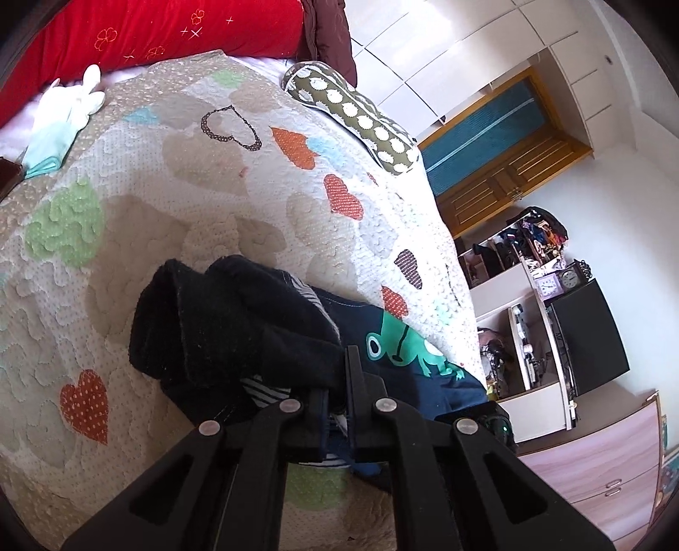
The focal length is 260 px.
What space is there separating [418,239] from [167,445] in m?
0.54

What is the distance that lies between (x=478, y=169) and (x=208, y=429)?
11.788 ft

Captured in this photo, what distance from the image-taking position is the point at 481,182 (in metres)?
2.56

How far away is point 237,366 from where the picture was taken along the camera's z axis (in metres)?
0.11

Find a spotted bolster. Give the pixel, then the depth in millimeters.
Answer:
(357, 114), 526 millimeters

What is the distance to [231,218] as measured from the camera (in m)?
0.24

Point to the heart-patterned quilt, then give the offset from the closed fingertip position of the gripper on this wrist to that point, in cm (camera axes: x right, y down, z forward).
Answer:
[204,177], offset (-14.1, -14.8, 10.3)

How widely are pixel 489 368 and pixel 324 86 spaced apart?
1.68m

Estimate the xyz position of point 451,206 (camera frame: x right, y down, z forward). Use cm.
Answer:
(137.6, -94.5, 283.6)

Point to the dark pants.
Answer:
(238, 330)

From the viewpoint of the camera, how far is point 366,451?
0.07 meters

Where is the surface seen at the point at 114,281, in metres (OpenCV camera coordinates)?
(-0.164, -0.002, 0.140)

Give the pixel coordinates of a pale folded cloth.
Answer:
(56, 130)

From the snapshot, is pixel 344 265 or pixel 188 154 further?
pixel 344 265

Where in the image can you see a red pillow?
(149, 29)

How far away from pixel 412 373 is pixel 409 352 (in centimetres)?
2.7

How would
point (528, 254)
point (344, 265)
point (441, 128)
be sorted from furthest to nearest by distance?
point (441, 128), point (528, 254), point (344, 265)

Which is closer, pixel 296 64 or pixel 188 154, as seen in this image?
pixel 188 154

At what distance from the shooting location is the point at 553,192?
172.3 centimetres

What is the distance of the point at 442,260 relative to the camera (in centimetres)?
57.7

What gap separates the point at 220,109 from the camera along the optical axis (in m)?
0.30

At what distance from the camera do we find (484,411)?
0.20 metres
